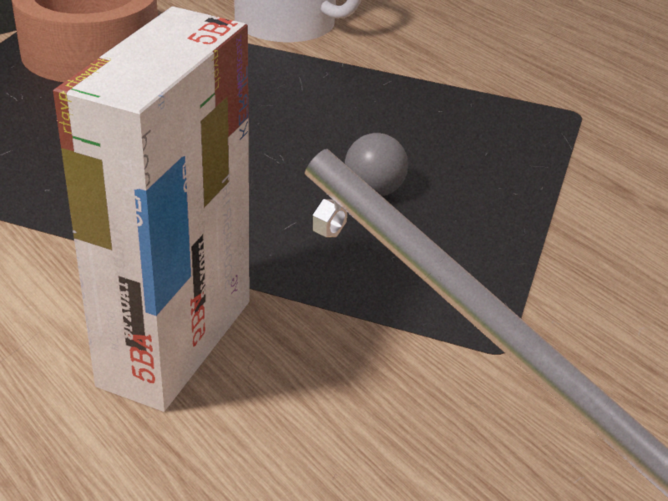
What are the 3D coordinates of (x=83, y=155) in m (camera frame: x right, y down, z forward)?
(-0.100, -0.038, 0.388)

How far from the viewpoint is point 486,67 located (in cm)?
77.0

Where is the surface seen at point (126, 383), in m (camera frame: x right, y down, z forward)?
(-0.099, 0.064, 0.462)

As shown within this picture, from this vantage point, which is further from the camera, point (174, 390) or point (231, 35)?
point (174, 390)

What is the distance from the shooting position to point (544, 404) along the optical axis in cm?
48.0

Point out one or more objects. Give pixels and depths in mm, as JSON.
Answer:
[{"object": "box", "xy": [159, 199], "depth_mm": 398}]

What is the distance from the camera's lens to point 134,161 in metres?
0.379

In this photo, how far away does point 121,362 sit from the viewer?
0.454m

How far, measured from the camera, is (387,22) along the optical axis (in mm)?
829

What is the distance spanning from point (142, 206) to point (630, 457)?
223 mm

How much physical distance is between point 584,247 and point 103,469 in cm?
31.3

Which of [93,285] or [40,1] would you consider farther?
[40,1]

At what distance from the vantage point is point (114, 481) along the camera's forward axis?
43.0 centimetres

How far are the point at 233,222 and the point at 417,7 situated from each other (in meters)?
0.446

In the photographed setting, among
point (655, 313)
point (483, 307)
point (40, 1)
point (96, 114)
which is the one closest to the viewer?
point (483, 307)

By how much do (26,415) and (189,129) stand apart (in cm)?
16.3

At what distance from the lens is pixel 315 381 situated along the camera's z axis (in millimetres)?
485

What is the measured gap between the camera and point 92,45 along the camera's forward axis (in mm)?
698
